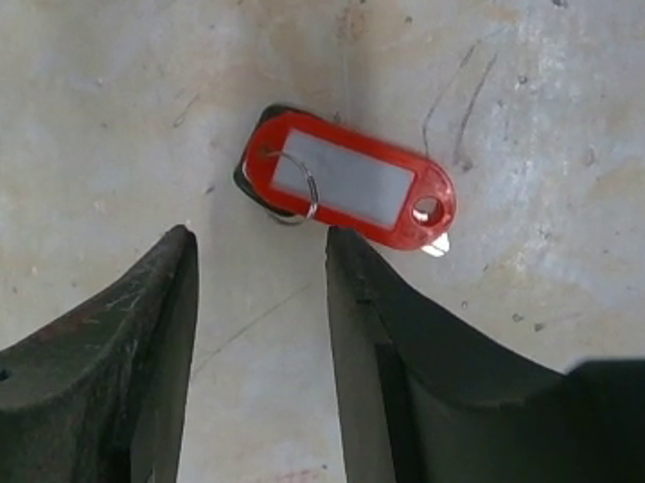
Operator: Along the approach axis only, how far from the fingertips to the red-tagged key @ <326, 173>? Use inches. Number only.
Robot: 0.8
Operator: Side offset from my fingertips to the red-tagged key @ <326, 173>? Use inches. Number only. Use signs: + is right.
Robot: 0.5
